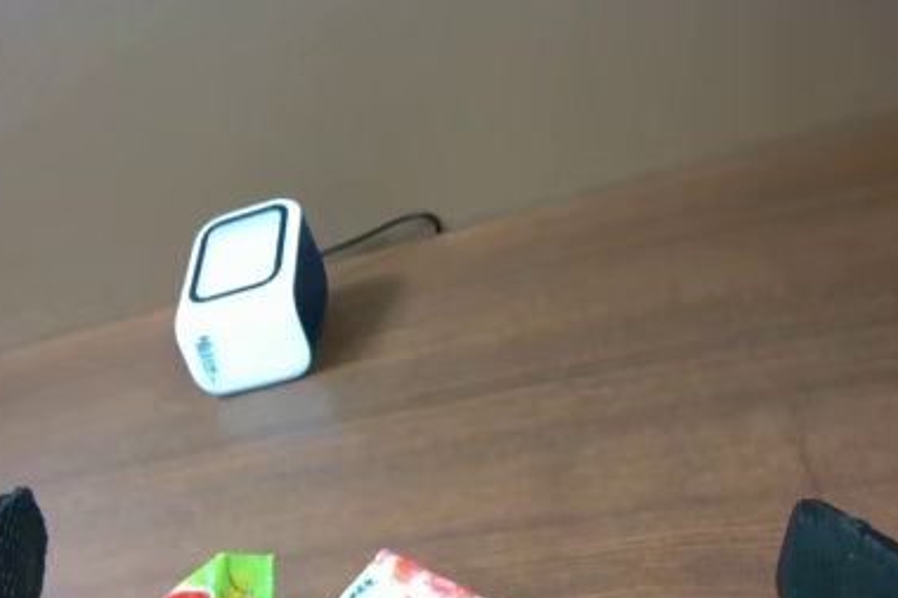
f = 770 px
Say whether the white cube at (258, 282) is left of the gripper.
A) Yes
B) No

A) Yes

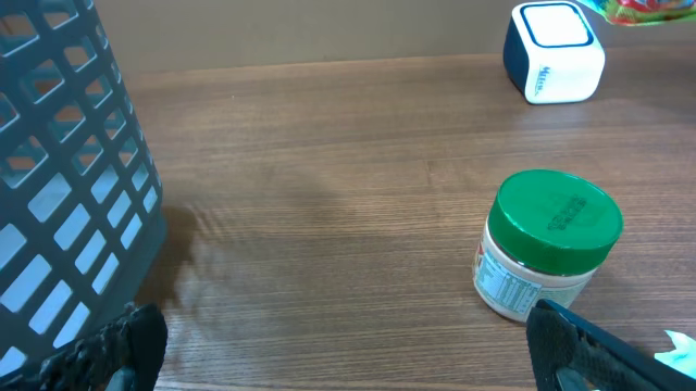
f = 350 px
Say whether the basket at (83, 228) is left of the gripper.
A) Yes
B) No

A) Yes

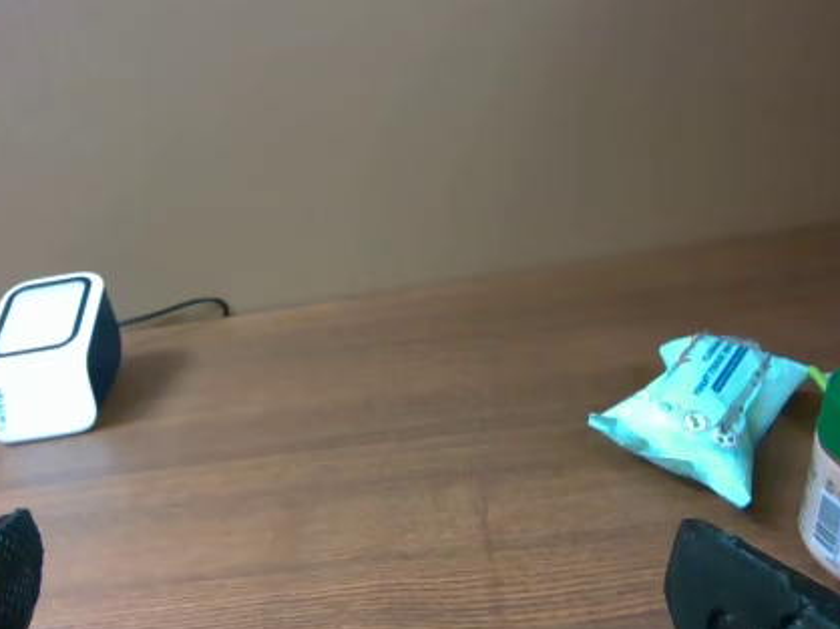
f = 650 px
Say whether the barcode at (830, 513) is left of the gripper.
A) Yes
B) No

B) No

